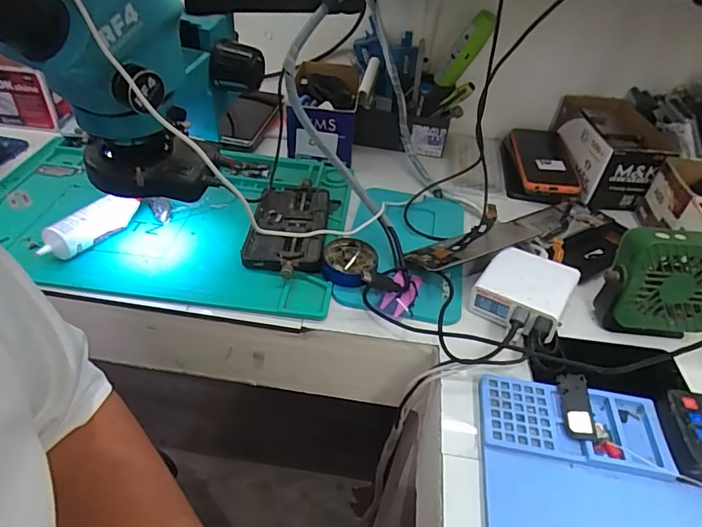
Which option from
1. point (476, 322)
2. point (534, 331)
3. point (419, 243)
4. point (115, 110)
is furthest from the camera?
point (419, 243)

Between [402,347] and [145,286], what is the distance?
269mm

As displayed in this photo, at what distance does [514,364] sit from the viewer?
1.475 ft

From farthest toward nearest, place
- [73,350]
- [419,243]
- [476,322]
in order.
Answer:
[419,243]
[476,322]
[73,350]

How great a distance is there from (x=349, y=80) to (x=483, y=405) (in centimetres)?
52.9

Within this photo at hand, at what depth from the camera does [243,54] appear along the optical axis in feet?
1.591

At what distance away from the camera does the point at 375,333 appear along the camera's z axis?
47.1cm

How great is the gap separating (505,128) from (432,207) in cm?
28.8

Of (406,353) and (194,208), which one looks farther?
(194,208)

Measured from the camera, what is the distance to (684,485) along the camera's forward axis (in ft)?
1.228

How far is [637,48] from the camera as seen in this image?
770 mm

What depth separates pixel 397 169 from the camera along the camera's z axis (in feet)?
2.359

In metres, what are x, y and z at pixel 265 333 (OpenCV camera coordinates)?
(-0.087, 0.070, 0.483)

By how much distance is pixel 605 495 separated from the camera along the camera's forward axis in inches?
14.41

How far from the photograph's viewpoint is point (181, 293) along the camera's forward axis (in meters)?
0.488

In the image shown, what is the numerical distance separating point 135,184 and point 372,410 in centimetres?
92.3

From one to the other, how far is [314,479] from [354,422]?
0.169 m

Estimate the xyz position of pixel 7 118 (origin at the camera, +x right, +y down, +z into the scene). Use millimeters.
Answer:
(-515, -217, 719)

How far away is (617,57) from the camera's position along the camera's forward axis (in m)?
0.771

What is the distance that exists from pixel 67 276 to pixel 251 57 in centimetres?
29.3

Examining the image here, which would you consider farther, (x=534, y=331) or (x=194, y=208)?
(x=194, y=208)

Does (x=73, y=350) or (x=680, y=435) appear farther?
(x=680, y=435)

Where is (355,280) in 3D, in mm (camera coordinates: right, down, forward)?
(4, 18, 503)
